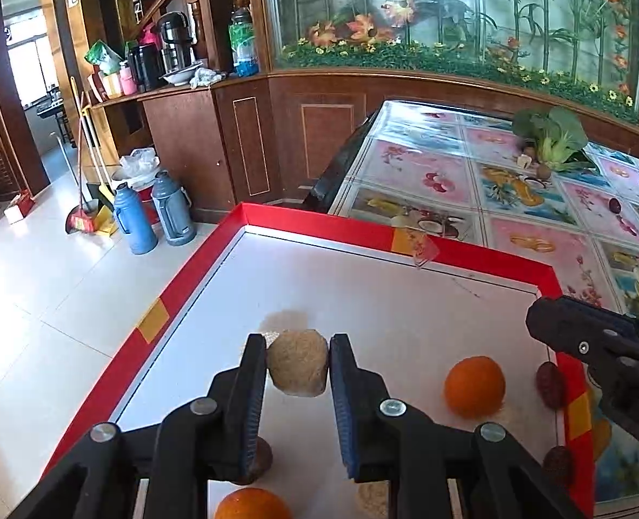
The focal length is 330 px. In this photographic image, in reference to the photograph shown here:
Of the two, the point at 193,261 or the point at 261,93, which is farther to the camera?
the point at 261,93

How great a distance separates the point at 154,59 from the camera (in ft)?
3.942

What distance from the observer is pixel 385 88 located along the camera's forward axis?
1.176 m

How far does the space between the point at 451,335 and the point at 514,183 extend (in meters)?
0.287

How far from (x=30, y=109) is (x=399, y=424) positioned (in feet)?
16.204

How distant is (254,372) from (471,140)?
52.9 cm

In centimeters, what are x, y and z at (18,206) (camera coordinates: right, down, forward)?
(-257.1, -47.0, 195.6)

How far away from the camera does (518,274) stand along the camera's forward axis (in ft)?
0.743

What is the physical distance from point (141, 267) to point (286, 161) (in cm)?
86.2

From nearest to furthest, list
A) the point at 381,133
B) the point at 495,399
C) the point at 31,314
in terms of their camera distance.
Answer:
the point at 495,399, the point at 381,133, the point at 31,314

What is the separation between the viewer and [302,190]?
1.583 meters

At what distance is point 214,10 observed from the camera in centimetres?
109.0

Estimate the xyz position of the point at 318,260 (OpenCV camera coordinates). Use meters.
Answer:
(-0.001, 0.001, 0.247)

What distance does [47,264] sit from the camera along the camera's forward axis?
148.9 cm

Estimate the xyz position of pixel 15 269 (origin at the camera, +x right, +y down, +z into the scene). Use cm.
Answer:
(-194.0, 5.9, 146.5)

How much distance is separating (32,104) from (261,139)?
431.6 centimetres

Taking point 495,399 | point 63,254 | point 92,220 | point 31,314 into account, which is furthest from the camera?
point 92,220

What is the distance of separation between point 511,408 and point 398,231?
0.145 m

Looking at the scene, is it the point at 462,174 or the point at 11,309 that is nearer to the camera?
the point at 462,174

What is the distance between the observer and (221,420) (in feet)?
0.238

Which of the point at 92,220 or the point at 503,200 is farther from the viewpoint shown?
the point at 92,220

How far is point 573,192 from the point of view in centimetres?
36.2

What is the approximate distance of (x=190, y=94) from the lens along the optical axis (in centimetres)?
119.9
